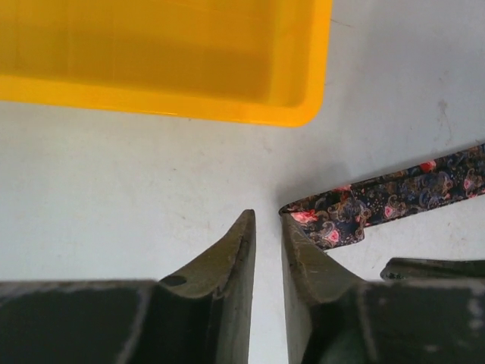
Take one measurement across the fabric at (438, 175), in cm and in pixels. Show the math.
Actual size ≈ 4.3 cm
Edges: (434, 160), (447, 204)
Size in the image = √((447 − 434)² + (204 − 160)²) = 46 px
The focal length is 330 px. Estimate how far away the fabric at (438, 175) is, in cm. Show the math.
Depth = focal length × actual size ÷ size in the image = 330 × 4.3 ÷ 46 = 30.8 cm
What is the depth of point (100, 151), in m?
0.219
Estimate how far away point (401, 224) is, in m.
0.303
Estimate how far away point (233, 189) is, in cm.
25.0
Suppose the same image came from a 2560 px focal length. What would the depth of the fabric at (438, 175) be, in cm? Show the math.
Depth = focal length × actual size ÷ size in the image = 2560 × 4.3 ÷ 46 = 239.3 cm
